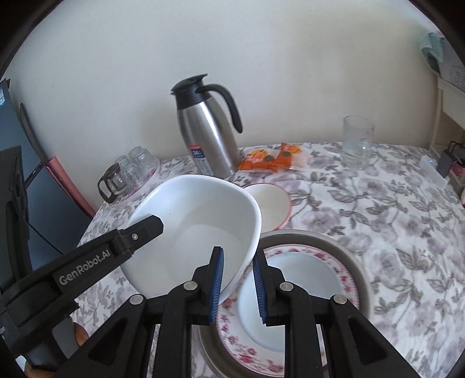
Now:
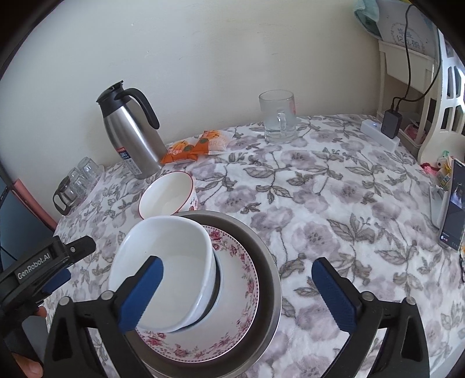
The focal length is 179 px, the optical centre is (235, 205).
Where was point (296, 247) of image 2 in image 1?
[373, 271]
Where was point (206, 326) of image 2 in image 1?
hidden
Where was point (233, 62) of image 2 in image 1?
[315, 78]
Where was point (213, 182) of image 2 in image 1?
[297, 198]
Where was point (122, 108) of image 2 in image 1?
[202, 103]
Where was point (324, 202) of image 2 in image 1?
[394, 233]
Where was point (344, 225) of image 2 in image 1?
[408, 255]
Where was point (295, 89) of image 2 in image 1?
[366, 115]
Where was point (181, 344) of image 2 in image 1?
[273, 359]
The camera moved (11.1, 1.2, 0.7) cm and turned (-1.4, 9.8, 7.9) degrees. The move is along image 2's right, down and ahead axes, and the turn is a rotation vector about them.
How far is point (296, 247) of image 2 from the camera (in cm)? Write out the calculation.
In image 1: (373, 271)
Lens distortion: too large to triangulate
Depth ≈ 24.5 cm
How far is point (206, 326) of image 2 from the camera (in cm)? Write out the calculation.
In image 1: hidden, so can't triangulate
Depth ≈ 17.7 cm
